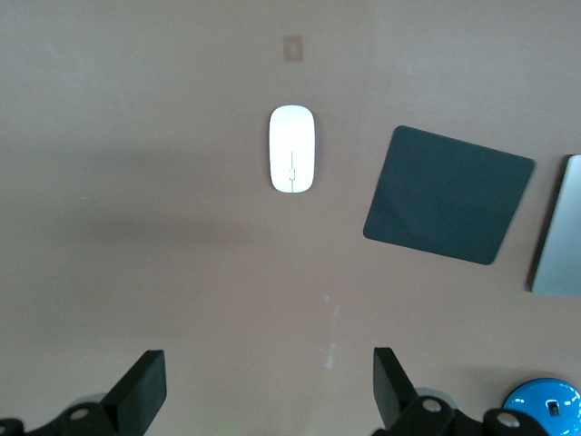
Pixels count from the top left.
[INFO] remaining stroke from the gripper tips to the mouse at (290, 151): 30.5 cm
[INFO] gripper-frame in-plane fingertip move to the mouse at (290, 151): 0.7 cm to the right; 12.8 cm up
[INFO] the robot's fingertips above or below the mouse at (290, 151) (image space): below
